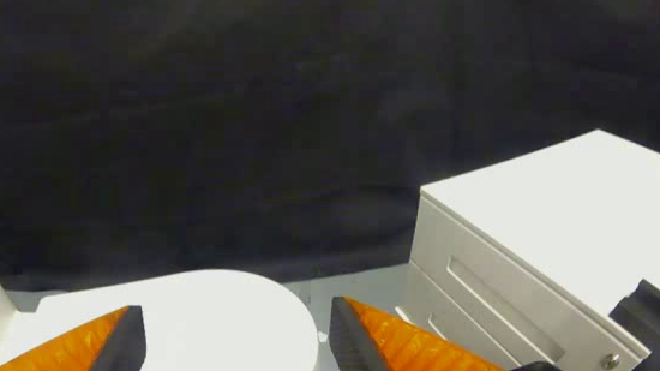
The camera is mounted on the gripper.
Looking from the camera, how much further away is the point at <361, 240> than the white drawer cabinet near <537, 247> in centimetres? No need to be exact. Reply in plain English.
Roughly 96 centimetres.
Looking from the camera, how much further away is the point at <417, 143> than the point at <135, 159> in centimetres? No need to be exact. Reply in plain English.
Roughly 23 centimetres.
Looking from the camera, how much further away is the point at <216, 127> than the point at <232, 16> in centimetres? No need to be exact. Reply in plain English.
Roughly 13 centimetres.
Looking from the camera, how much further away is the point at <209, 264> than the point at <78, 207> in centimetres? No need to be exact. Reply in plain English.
Roughly 27 centimetres.
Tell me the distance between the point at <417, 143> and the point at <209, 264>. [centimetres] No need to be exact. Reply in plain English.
The distance is about 79 centimetres.
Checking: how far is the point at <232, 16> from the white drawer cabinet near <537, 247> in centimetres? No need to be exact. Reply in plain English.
It's about 84 centimetres.
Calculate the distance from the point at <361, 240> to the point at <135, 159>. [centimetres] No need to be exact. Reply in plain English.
It's about 78 centimetres.
